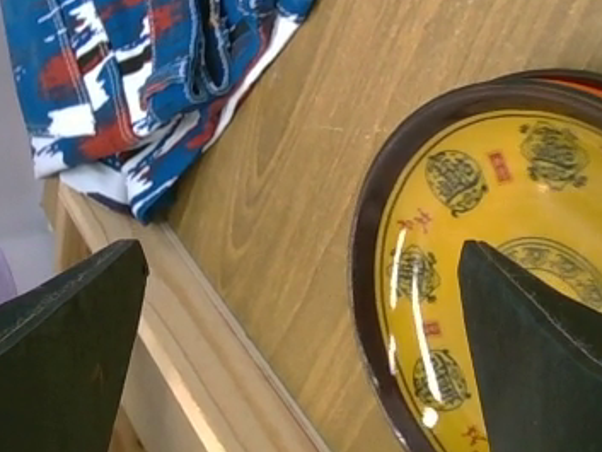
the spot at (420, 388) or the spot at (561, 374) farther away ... the spot at (420, 388)
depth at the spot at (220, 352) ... 40.2 centimetres
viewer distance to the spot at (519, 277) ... 11.7 centimetres
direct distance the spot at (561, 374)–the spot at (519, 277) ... 3.2 centimetres
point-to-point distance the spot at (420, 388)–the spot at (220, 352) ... 17.2 centimetres
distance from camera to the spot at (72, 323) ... 11.2 centimetres
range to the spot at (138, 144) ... 42.9 centimetres
